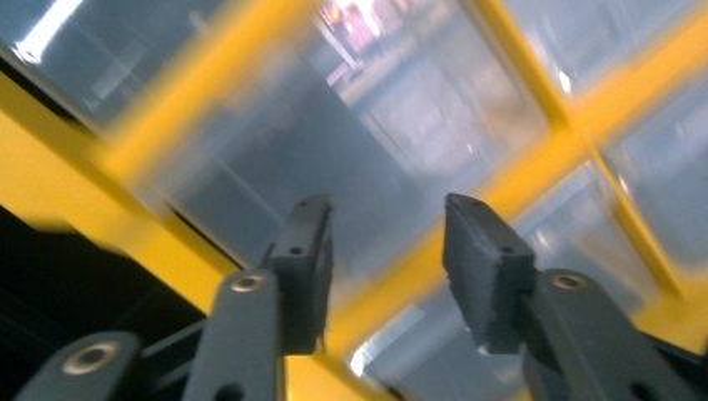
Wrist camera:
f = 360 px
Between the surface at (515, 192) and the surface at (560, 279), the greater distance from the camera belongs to the surface at (515, 192).
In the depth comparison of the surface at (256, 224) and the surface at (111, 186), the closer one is the surface at (111, 186).
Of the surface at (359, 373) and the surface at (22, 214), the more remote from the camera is the surface at (359, 373).
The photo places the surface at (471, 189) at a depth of 136mm.
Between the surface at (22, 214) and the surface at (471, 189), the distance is 143mm.
